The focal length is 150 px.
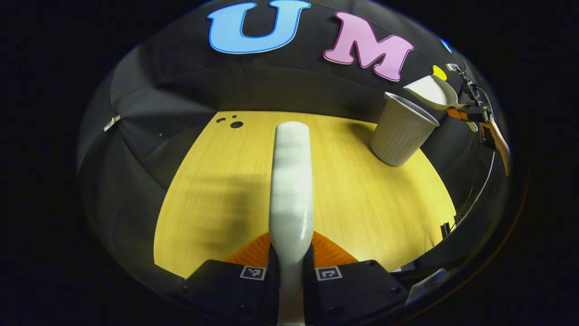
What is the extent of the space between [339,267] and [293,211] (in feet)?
0.193

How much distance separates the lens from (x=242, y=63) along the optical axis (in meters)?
0.377

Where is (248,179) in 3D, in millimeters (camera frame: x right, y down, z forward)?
(-111, 40, 378)

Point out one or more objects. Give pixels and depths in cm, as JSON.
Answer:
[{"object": "broom", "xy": [291, 181], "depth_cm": 11.6}]

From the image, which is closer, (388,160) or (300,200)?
(300,200)

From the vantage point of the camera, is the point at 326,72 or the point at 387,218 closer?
the point at 387,218

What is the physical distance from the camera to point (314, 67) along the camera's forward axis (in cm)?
40.8

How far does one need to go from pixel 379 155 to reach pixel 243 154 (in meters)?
0.489

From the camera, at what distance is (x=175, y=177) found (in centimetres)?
35.2

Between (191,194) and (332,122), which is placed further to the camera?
(332,122)

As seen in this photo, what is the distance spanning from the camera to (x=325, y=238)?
0.114 m

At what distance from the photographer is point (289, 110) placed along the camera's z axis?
0.616m

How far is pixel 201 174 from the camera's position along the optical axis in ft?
1.226

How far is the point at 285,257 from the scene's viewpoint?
0.294 ft

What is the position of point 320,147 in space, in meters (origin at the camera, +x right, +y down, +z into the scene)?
(0.111, -0.071, 0.493)

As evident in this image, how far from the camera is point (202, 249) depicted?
230mm

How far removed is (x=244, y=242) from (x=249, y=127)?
46.9 centimetres

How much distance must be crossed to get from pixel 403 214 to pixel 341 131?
0.447 meters
